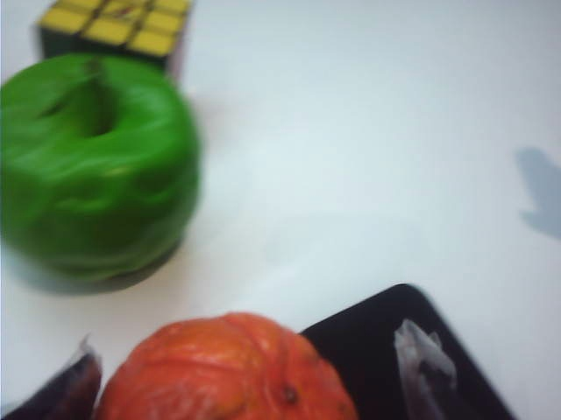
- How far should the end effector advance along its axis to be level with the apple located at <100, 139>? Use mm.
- Approx. 58 mm.
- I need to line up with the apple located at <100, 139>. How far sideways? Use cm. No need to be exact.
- Approximately 5 cm left.
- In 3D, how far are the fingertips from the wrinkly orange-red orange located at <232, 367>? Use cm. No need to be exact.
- Something like 1 cm.
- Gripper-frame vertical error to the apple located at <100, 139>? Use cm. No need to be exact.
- You'd move 4 cm up.
